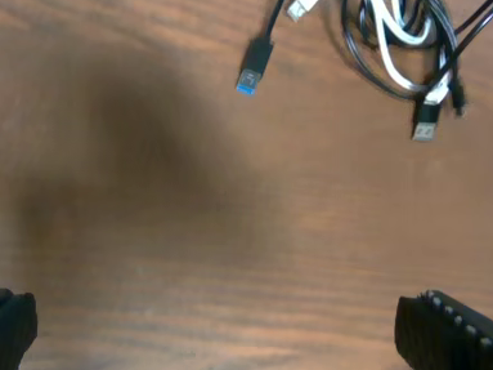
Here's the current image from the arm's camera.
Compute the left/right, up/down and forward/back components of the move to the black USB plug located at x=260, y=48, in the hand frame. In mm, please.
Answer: right 29 millimeters, then up 19 millimeters, then forward 223 millimeters
